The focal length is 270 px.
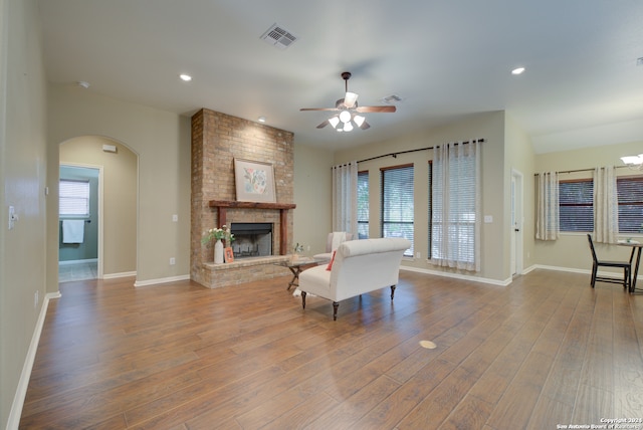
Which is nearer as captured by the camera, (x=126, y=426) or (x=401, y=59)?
(x=126, y=426)

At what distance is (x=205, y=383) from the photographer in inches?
73.7

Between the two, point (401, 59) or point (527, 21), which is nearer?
point (527, 21)

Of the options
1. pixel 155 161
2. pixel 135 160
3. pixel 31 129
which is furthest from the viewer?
pixel 135 160

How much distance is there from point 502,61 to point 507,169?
7.10 feet

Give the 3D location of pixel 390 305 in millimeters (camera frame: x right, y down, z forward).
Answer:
(912, 1205, 3533)

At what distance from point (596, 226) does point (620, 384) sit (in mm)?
5238

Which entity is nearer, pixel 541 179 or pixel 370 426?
pixel 370 426

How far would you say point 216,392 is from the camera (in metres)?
1.78

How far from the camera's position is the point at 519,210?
5656 millimetres

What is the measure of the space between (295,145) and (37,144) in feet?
15.5

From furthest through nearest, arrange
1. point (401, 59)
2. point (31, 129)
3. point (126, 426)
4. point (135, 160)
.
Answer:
point (135, 160), point (401, 59), point (31, 129), point (126, 426)

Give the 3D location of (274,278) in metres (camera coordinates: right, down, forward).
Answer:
(-0.89, 1.21, 5.06)

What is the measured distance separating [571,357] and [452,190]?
3404 millimetres

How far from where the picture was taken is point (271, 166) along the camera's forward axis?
18.3ft

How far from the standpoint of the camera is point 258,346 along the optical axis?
7.92ft

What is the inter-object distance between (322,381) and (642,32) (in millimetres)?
4389

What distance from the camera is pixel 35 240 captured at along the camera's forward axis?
242cm

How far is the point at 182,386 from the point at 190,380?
0.07m

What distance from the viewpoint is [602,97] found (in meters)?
4.05

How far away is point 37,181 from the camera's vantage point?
2.58 metres

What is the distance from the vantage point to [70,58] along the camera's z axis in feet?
10.4

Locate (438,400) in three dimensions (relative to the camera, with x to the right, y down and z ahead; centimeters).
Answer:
(75, 119, 171)
